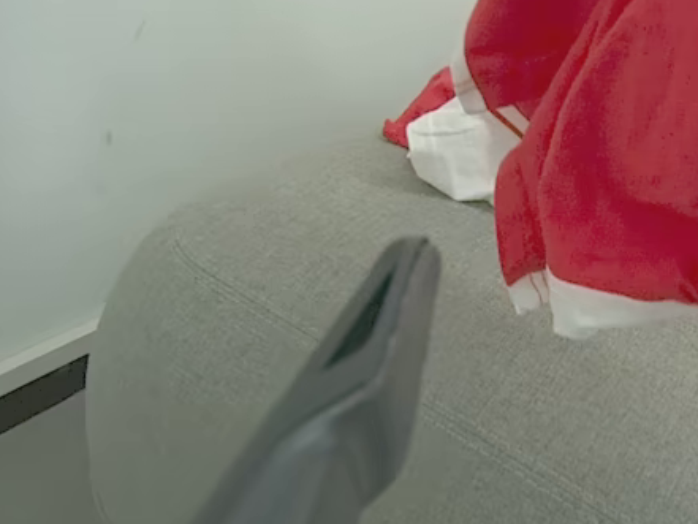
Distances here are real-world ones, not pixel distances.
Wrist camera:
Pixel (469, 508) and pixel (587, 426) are 6.8 cm apart.
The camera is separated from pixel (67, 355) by 80.0 cm.
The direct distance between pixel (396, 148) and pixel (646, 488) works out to 30.6 cm.
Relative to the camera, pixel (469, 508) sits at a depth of 37.1 cm.
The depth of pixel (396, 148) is 56.2 cm.
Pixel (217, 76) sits 77.5 cm from the camera.
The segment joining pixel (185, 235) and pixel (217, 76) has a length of 32.0 cm.
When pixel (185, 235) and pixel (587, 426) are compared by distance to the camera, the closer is pixel (587, 426).
